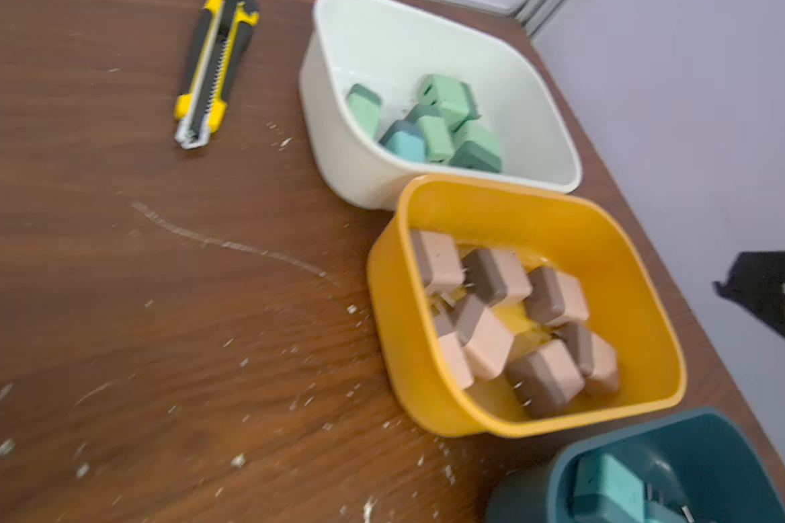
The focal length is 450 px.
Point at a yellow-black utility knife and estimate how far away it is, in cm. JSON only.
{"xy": [230, 13], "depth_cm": 35.9}
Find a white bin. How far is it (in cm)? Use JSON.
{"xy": [378, 44], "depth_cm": 40.2}
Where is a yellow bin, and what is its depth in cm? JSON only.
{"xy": [558, 229], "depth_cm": 39.7}
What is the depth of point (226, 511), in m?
0.232
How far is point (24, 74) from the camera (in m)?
0.283
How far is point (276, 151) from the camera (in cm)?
34.4
